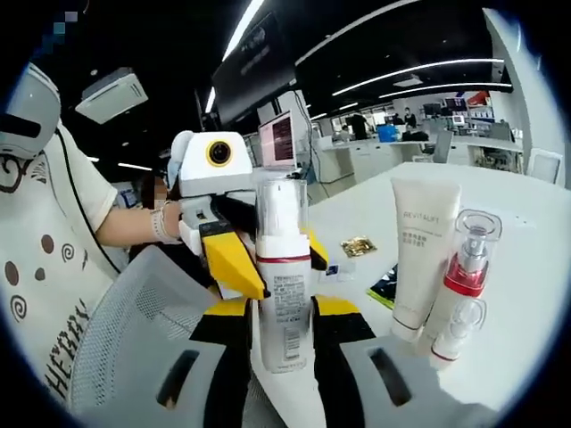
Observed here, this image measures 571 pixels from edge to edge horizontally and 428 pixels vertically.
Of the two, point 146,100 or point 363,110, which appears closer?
point 146,100

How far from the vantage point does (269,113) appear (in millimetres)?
4232

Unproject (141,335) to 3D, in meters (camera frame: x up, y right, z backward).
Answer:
(-0.133, -0.155, -0.130)

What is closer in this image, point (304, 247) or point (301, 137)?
point (304, 247)

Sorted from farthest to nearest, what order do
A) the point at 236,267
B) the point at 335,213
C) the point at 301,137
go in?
the point at 301,137
the point at 335,213
the point at 236,267

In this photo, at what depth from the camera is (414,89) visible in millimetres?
3326

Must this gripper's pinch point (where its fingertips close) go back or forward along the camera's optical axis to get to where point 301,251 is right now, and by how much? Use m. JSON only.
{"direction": "back", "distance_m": 0.033}

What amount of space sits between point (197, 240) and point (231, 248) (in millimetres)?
38

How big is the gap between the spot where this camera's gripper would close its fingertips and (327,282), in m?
0.203

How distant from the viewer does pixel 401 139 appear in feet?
6.868

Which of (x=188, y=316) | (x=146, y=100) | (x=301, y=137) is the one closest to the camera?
(x=188, y=316)

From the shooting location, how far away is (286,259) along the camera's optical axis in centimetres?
9.2

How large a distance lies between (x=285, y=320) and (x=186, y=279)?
27.0 cm

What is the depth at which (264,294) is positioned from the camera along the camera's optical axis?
0.086 metres

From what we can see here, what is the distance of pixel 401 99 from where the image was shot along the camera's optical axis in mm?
3804

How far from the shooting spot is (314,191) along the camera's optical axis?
11.425ft

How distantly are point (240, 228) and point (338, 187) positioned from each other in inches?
129.84

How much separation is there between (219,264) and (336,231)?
0.409m

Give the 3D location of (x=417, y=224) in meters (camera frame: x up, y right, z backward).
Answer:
(-0.007, 0.104, -0.119)

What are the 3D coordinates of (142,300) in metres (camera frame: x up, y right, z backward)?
(-0.109, -0.177, -0.171)

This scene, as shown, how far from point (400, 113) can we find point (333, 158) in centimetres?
291.9

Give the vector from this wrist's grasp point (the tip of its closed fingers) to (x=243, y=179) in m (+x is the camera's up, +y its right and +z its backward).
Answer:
(0.092, -0.053, -0.067)

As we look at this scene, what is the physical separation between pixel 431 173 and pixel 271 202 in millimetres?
895

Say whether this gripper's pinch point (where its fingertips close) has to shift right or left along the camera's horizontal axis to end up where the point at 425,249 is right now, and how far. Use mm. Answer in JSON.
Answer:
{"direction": "right", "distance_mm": 100}

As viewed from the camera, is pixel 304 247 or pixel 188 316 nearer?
pixel 304 247

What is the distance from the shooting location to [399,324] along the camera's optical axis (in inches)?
6.16

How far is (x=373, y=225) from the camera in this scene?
0.436 meters
